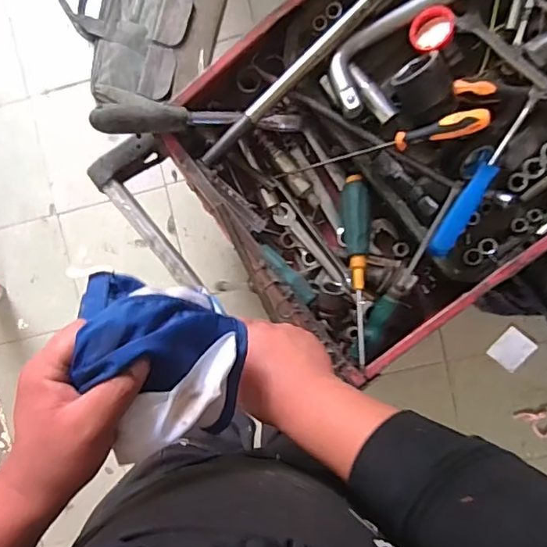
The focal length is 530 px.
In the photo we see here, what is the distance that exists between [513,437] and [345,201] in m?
1.111

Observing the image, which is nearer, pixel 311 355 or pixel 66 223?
pixel 311 355

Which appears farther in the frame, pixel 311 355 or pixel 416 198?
pixel 416 198

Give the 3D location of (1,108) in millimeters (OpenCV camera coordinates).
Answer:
(-718, -432, 1366)

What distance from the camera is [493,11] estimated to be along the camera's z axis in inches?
25.90

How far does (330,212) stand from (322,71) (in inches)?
6.11

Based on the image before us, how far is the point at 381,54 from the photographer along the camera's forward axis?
648 mm

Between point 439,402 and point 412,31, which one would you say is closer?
point 412,31

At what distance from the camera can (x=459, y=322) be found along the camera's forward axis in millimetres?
1450

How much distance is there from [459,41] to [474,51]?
29 mm

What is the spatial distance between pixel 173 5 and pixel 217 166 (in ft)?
3.048

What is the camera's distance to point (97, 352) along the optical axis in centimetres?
35.7

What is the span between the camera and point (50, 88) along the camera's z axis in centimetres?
136.4

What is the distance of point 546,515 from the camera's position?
347 mm

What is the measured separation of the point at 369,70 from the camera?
0.649 m

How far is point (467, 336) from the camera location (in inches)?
57.55

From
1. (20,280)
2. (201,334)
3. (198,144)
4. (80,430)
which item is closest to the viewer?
(80,430)

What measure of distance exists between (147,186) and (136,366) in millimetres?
1082

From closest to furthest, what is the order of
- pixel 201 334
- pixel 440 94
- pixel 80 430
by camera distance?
pixel 80 430 → pixel 201 334 → pixel 440 94

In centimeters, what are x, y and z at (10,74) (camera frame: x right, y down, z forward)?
(-68.8, -51.3, 136.9)

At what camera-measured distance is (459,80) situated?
63.3 cm

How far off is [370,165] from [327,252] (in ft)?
0.353

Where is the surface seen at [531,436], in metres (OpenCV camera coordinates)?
(0.672, 0.441, 1.471)
